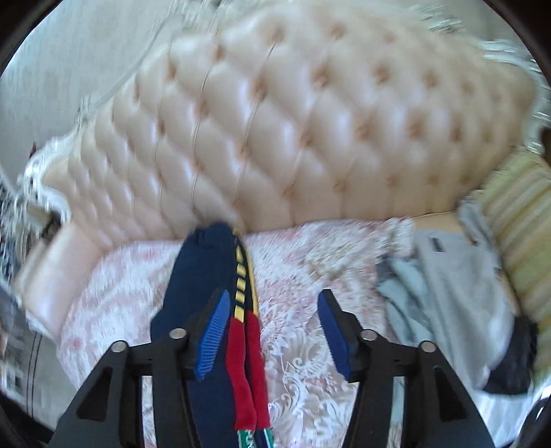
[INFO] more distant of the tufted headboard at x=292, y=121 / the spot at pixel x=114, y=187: The spot at pixel x=114, y=187.
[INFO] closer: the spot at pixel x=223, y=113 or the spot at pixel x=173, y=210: The spot at pixel x=223, y=113.
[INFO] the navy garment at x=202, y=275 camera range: 17.9 in.
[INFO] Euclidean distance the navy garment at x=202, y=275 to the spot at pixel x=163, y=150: 14.0 in.
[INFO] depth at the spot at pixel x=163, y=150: 19.5 in.
